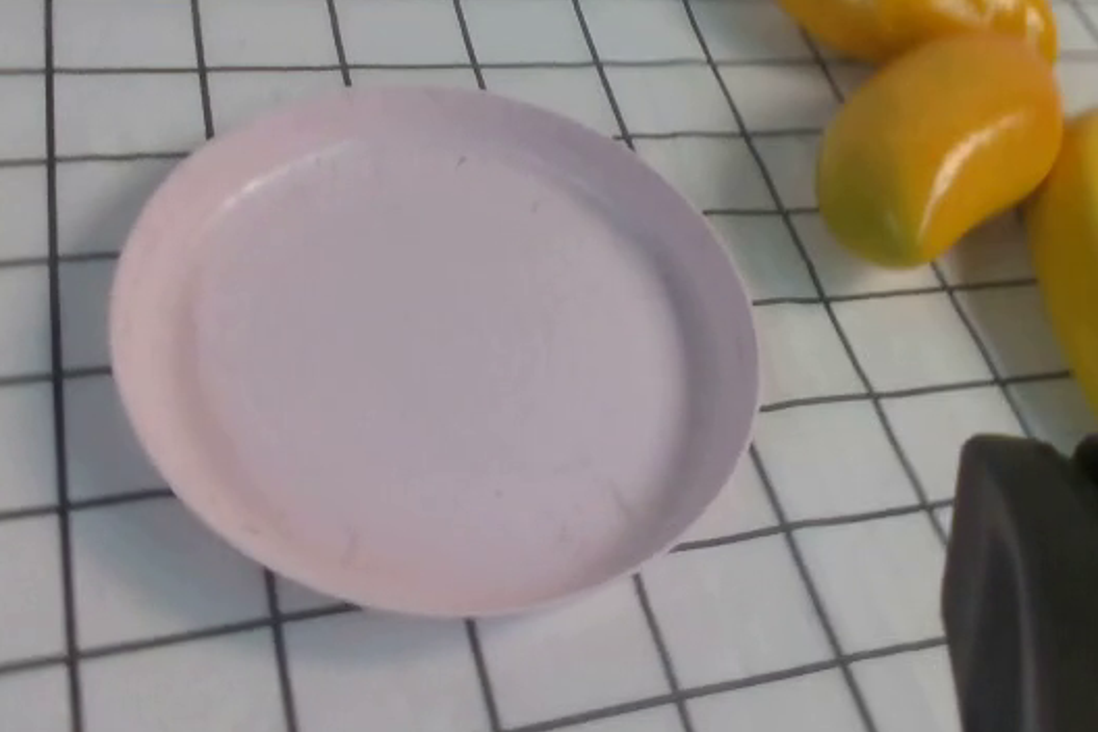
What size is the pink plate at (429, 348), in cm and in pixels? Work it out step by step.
Actual size ≈ 18.5 cm
Edge pixels: (111, 353), (755, 353)
Apparent size = 755 − 111 = 644 px
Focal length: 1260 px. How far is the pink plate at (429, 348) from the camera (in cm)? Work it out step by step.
Distance from the camera = focal length × actual size / apparent size = 1260 × 18.5 / 644 = 36.2 cm
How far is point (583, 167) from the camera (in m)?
0.430
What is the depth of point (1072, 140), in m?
0.461
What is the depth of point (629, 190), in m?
0.425
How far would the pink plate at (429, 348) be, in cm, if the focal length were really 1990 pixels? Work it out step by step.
Distance from the camera = focal length × actual size / apparent size = 1990 × 18.5 / 644 = 57.2 cm
